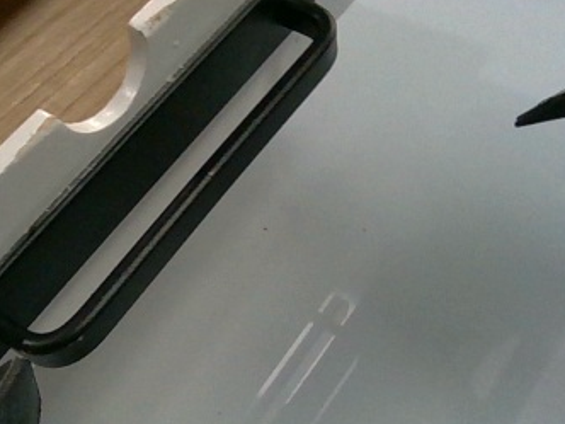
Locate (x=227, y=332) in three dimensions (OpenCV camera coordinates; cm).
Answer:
(-3.2, 6.8, 38.0)

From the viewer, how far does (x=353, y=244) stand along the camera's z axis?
0.405 m

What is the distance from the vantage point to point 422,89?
470 millimetres

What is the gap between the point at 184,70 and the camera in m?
0.242

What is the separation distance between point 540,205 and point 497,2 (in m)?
0.182

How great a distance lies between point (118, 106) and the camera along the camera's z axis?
0.750 ft

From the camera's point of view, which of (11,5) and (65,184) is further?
(11,5)

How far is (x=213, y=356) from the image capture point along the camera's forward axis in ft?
1.224

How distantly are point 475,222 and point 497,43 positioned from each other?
0.153 meters

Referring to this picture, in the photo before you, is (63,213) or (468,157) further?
(468,157)

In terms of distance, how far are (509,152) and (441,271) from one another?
0.096 metres

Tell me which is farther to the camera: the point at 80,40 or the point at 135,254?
the point at 80,40

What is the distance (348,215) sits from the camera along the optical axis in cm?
41.7

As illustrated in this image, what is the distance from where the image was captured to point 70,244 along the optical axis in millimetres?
225

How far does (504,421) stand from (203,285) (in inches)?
7.04

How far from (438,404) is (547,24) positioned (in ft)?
0.950

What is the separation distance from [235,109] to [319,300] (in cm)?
15.0

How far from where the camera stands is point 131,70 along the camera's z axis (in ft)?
0.753

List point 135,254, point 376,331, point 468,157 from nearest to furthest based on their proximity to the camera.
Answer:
point 135,254 < point 376,331 < point 468,157

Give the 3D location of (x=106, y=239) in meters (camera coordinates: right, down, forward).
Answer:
(-0.063, 0.010, 0.240)

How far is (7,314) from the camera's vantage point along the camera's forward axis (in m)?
0.207

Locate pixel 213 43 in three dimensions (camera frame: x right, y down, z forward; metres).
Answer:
(-0.025, -0.061, 0.248)

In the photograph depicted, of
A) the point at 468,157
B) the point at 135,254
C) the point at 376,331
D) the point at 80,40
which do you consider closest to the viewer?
the point at 135,254
